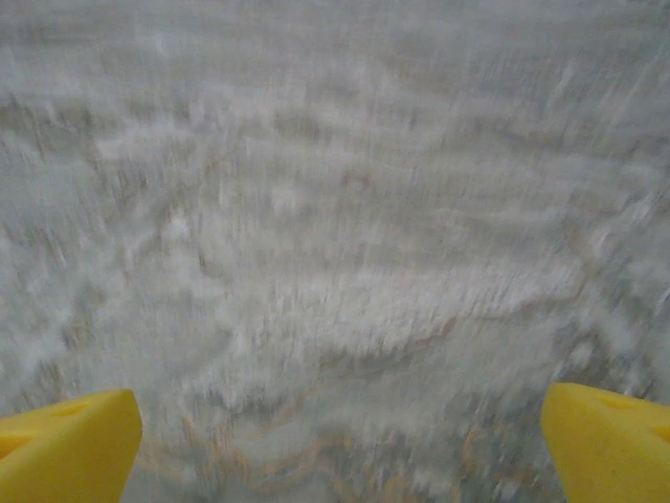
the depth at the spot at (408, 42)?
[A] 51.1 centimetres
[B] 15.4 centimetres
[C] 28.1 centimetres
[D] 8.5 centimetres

[C]

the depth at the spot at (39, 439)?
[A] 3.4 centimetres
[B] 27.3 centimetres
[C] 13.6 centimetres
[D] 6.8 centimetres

[D]

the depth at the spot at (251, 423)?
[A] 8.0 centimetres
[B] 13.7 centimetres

[B]

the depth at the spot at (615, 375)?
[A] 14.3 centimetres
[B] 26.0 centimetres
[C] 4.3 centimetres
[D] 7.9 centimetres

[A]

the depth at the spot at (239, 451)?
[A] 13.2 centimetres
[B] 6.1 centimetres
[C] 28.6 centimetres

[A]

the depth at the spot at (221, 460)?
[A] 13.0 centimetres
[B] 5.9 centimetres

[A]

